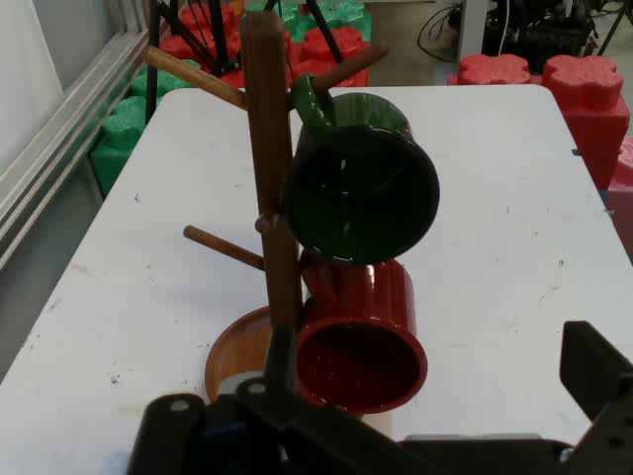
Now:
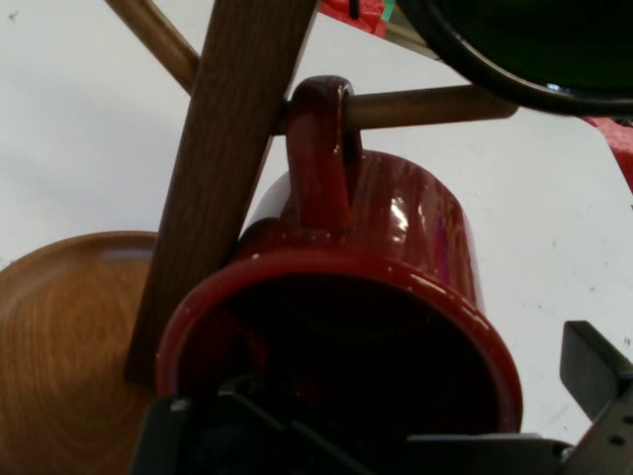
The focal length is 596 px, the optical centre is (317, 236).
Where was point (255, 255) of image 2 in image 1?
[306, 326]
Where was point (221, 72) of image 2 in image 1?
[271, 266]
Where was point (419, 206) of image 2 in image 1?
[364, 276]
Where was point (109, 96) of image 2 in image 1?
[210, 228]
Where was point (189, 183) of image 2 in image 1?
[275, 301]
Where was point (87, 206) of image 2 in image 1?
[227, 301]
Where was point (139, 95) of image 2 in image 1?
[225, 219]
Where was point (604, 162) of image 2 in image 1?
[551, 120]
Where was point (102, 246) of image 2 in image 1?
[245, 323]
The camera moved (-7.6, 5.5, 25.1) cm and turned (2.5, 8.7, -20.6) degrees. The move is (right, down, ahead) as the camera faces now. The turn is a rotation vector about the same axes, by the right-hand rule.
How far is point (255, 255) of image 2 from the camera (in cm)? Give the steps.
In image 1: (306, 326)
Lens distortion: small
Corrected for the turn = (306, 326) rotated by (-2.5, -8.7, 20.6) degrees = (179, 328)
Shift in x = 179 - 255 = -76 px
Pixels from centre = 179 - 317 = -138 px
Depth = (focal length · move right - pixels from centre · move ahead) / shift = (596 · (-7.6) - (-138) · 25.1) / (-76) = (-4529.6 - (-3463.8)) / (-76) = -1065.8 / (-76) = 14.0 cm
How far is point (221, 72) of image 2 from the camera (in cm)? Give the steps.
In image 1: (271, 266)
Lens distortion: small
Corrected for the turn = (271, 266) rotated by (-2.5, -8.7, 20.6) degrees = (167, 258)
Shift in y = 258 - 72 = 186 px
Pixels from centre = 258 - 236 = 22 px
Depth = (focal length · move down - pixels from centre · move ahead) / shift = (596 · 5.5 - 22 · 25.1) / 186 = (3278 - 552.2) / 186 = 2725.8 / 186 = 14.7 cm
